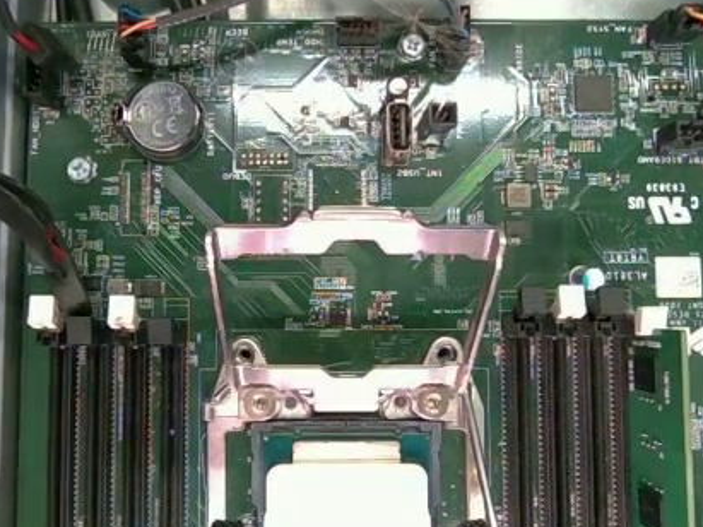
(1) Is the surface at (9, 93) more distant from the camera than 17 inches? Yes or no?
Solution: No.
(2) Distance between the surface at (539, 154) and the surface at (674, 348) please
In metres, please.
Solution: The straight-line distance between the surface at (539, 154) and the surface at (674, 348) is 0.064 metres.
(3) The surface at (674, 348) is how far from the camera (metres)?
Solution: From where the picture was taken, the surface at (674, 348) is about 0.164 metres away.
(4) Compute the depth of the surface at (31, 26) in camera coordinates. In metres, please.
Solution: From where the picture was taken, the surface at (31, 26) is about 0.167 metres away.
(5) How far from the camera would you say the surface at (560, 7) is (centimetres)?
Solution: The distance from the camera to the surface at (560, 7) is 21.2 centimetres.
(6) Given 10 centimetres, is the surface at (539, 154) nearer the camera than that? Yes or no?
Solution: No.
